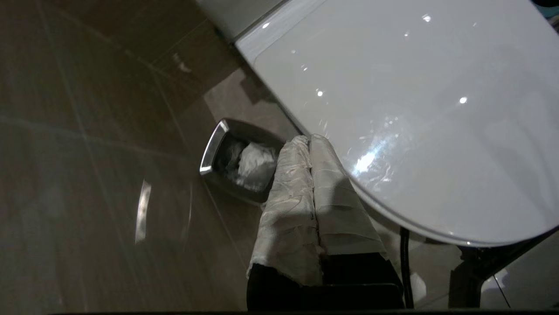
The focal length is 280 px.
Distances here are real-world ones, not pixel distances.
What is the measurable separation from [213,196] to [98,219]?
0.366 m

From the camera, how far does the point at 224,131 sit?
2.434 ft

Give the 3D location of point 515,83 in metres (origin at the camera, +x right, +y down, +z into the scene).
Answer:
(0.336, -0.112, 0.394)

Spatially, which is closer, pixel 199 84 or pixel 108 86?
pixel 108 86

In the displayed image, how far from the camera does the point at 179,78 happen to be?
0.925 m

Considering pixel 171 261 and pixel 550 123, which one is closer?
pixel 550 123

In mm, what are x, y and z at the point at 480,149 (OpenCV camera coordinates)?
(289, -19, 401)

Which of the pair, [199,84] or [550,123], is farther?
[199,84]

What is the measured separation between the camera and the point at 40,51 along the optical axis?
49.9cm

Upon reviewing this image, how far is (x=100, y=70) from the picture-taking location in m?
0.630

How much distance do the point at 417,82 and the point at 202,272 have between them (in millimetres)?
502

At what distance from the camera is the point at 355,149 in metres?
0.454

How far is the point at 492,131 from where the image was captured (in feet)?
1.304

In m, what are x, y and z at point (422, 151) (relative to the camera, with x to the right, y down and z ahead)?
(0.217, -0.017, 0.424)

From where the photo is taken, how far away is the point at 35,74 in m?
0.458

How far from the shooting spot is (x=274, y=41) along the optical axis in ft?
1.786

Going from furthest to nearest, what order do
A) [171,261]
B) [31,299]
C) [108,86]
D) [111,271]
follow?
[108,86], [171,261], [111,271], [31,299]

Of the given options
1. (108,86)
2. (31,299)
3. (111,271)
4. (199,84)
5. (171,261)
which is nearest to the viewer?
(31,299)

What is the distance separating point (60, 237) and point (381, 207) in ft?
1.442

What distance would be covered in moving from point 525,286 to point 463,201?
27.5cm

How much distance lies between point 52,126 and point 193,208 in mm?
307

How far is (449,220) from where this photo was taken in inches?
15.95

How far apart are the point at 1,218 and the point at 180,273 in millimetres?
261
